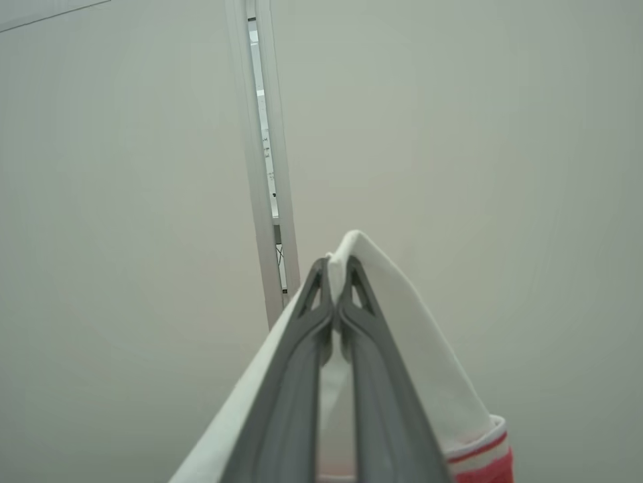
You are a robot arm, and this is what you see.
The image puts the spot at pixel (515, 278) at a depth of 64 centimetres.
The spot at pixel (74, 20) is at a depth of 68 centimetres.
The spot at pixel (13, 450) sits 86 centimetres from the camera.
As far as I can tell, the spot at pixel (468, 218) is 64 centimetres from the camera.
The spot at pixel (612, 231) lies at roughly 61 centimetres from the camera.
The spot at pixel (421, 172) lies at roughly 64 centimetres from the camera.
The camera is separated from the spot at pixel (529, 290) by 64 centimetres.
